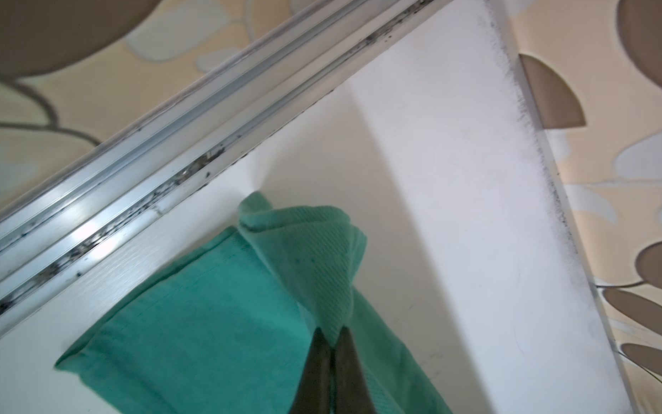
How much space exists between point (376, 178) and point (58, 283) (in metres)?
0.273

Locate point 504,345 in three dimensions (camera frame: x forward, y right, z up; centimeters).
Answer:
(31.9, 23.5, -17.5)

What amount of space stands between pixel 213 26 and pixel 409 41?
17.2 cm

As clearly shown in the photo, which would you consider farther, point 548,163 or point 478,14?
point 548,163

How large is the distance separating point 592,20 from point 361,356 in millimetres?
356

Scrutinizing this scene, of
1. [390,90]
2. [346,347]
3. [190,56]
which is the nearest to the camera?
[346,347]

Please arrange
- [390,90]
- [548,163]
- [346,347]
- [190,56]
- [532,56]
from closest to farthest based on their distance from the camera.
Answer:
1. [346,347]
2. [190,56]
3. [390,90]
4. [532,56]
5. [548,163]

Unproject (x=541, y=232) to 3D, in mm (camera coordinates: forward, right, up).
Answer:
(311, 279, -31)

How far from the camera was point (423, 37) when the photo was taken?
0.232 m

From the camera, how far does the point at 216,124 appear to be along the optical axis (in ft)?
0.720

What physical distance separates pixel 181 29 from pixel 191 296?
183 mm

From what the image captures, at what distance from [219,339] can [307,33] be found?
11.14 inches

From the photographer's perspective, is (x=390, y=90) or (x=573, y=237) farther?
(x=573, y=237)

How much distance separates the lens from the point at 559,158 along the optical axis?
1.048 feet

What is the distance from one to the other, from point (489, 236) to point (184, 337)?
0.336 m

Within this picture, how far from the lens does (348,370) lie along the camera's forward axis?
70 millimetres

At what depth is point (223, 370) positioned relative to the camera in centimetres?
21.8

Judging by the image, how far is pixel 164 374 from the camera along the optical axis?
204mm

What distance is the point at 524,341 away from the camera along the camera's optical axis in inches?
12.96

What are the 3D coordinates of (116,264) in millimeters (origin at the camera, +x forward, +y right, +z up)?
(186, -166, -41)

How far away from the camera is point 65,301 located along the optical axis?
18.1 cm

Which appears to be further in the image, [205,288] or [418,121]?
[418,121]

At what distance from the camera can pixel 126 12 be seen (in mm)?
117
